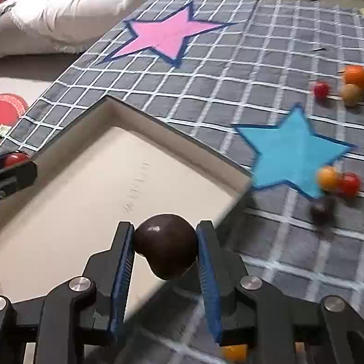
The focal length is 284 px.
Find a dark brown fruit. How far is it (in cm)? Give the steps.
Position in the image: (166, 243)
Edge pixels: (147, 219), (188, 269)
Apparent span = √((188 − 147)² + (269 − 219)²) = 65 px
Actual span ≈ 2.7 cm
Depth = focal length × actual span ÷ apparent span = 284 × 2.7 ÷ 65 = 11.8 cm
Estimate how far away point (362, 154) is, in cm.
23.5
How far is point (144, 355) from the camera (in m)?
0.181
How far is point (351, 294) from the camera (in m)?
0.166
